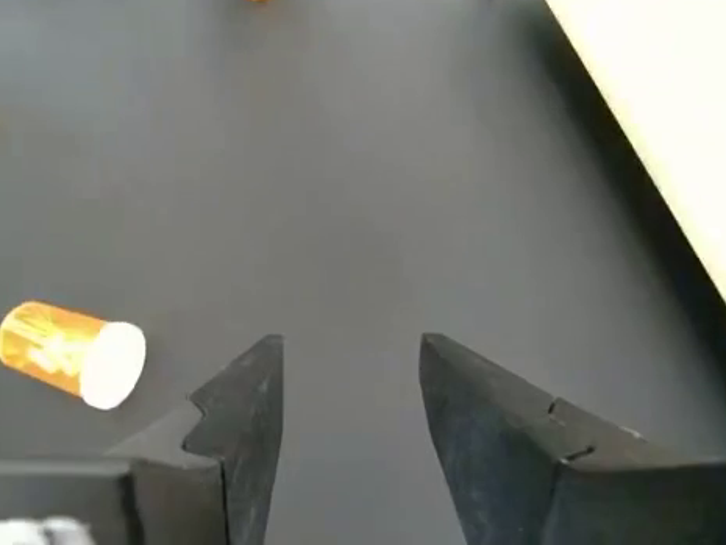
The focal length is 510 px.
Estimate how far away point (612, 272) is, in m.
0.285
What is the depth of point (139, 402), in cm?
28.8
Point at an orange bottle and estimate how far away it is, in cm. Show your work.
Position in the image: (75, 350)
Endpoints: (60, 387), (79, 313)
Size in the image = √((79 − 60)² + (387 − 313)²) = 76 px
True size ≈ 4.0 cm
Depth = focal length × true size / size in the image = 510 × 4.0 / 76 = 26.8 cm
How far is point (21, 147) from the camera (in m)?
0.358
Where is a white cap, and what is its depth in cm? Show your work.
Position in the image: (117, 350)
Endpoints: (102, 407), (123, 323)
Size in the image = √((123 − 102)² + (407 − 323)²) = 87 px
True size ≈ 4.7 cm
Depth = focal length × true size / size in the image = 510 × 4.7 / 87 = 27.6 cm
